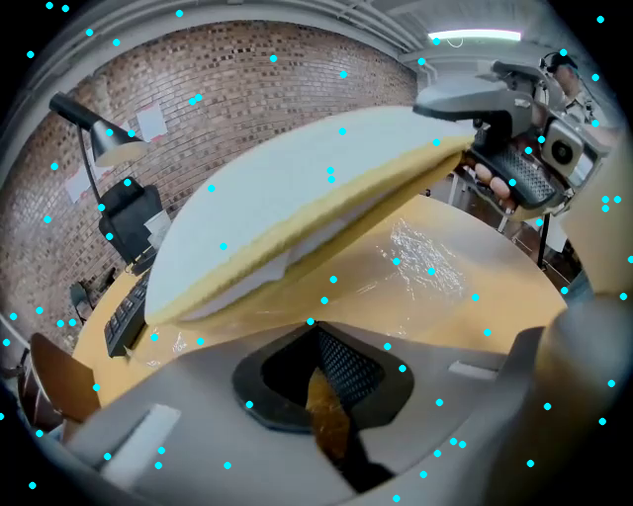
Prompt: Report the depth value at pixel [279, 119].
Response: 116.9cm.

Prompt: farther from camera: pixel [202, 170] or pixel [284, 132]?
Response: Pixel [284, 132].

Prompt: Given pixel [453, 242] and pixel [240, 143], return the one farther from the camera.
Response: Pixel [240, 143].

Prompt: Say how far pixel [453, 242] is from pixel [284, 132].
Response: 171.1cm.

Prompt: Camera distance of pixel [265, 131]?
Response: 116.5cm.

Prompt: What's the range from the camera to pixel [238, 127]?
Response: 102.1cm.

